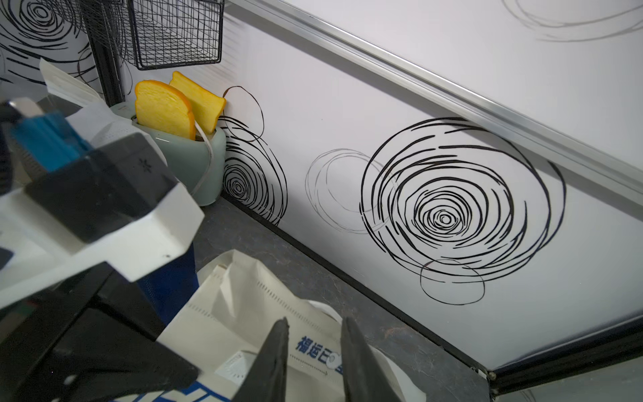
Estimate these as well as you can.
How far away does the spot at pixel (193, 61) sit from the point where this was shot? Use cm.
37.8cm

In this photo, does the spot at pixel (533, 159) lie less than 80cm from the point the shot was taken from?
yes

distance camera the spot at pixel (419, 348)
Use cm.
48.5cm

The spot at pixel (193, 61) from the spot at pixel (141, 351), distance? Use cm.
40.4cm

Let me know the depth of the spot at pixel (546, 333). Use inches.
17.1in

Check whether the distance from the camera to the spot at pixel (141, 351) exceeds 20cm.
no

